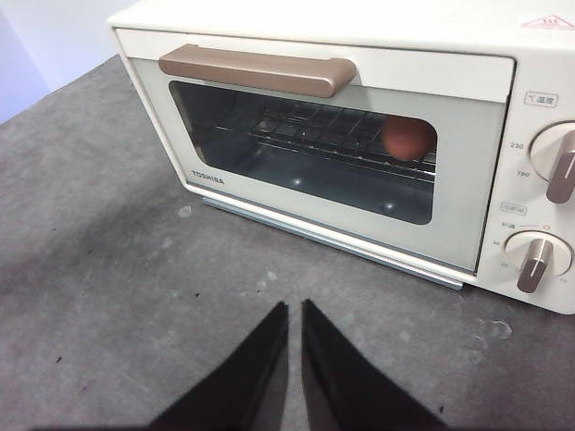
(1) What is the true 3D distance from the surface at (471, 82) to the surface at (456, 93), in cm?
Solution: 0.9 cm
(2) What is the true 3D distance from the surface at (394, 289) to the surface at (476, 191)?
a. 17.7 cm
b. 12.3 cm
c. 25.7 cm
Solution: b
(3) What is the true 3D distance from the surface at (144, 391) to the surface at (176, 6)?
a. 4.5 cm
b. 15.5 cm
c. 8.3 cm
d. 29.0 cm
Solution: d
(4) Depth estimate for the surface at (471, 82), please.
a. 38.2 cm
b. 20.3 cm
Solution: b
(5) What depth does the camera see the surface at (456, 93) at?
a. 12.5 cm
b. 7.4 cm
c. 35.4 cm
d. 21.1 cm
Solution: d
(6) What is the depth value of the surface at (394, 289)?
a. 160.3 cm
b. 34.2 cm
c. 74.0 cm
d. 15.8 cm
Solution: b
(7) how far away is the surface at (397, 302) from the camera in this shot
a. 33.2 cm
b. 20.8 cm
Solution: a
